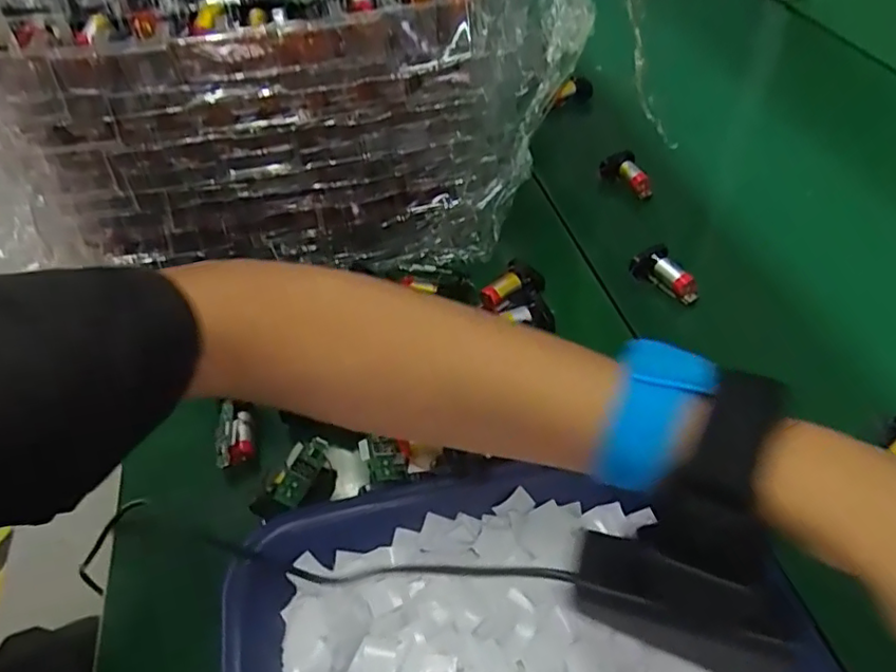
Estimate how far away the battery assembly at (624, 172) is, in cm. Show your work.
Endpoints: (600, 163), (652, 193)
Real size ≈ 5.3 cm
Apparent size = sqrt((652 - 600)^2 + (193 - 163)^2) = 60 px
Focal length ≈ 620 px
Distance from the camera = focal length * real size / apparent size = 620 * 5.3 / 60 = 54.8 cm
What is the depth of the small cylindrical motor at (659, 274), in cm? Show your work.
Endpoints: (640, 252), (689, 305)
Real size ≈ 5.4 cm
Apparent size = sqrt((689 - 640)^2 + (305 - 252)^2) = 72 px
Distance from the camera = focal length * real size / apparent size = 620 * 5.4 / 72 = 46.5 cm
